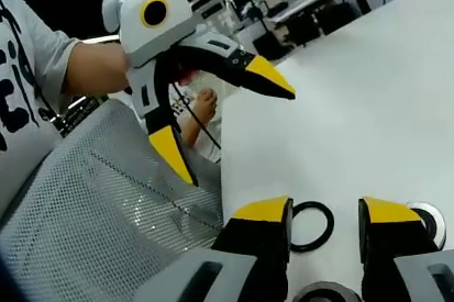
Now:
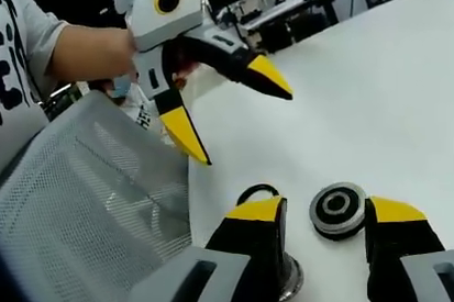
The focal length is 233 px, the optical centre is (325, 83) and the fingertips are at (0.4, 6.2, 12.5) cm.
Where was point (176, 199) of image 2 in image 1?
[205, 205]
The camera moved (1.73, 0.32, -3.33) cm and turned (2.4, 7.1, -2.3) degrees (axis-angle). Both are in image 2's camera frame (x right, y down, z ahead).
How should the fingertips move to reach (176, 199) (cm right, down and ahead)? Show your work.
In image 1: (205, 205)
Lens distortion: too large to triangulate
Depth by eye ≈ 22.6 cm
Right of the camera ≈ -19.1 cm
Down from the camera ≈ 14.8 cm
Offset = (right, down, depth) - fingertips = (-19.1, 14.8, 22.6) - (0.4, 6.2, 12.5) = (-19.5, 8.6, 10.1) cm
Between the fingers? no
